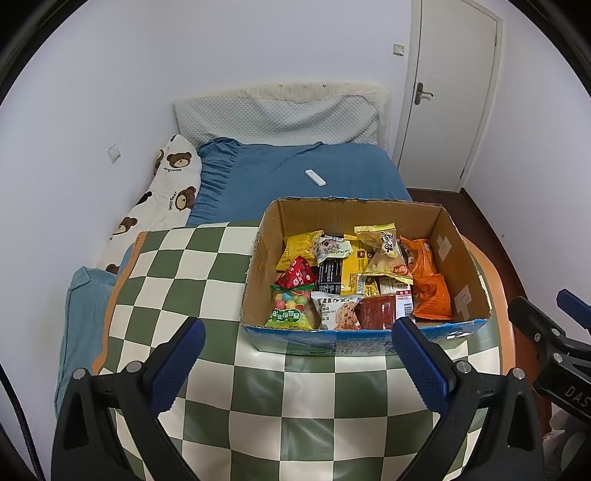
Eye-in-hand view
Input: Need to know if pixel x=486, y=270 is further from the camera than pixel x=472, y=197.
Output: No.
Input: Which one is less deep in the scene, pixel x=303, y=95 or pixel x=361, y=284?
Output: Pixel x=361, y=284.
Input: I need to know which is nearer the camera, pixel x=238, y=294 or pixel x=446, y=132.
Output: Pixel x=238, y=294.
